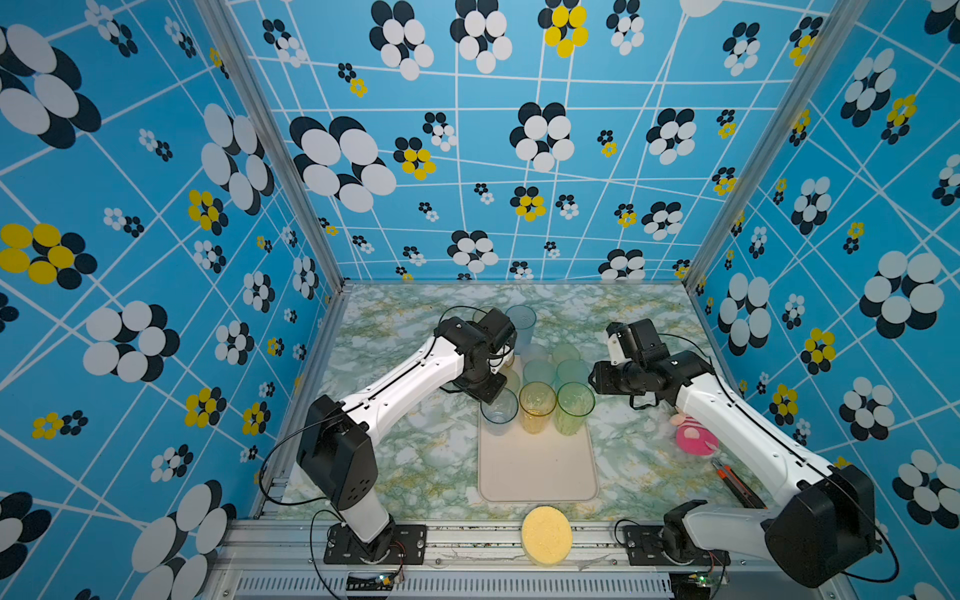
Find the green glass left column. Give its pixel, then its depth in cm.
(573, 397), 83.0 cm
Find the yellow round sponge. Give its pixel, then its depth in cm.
(547, 538), 73.5 cm
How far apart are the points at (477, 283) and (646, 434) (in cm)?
68.2
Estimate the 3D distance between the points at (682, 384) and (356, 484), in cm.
47.3
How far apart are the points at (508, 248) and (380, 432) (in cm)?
81.6
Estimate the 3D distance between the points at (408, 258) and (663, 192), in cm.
78.1
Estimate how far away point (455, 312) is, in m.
1.15
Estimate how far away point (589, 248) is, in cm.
115.7
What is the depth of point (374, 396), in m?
0.48
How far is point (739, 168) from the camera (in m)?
0.96
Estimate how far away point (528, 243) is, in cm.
115.3
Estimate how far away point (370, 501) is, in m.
0.58
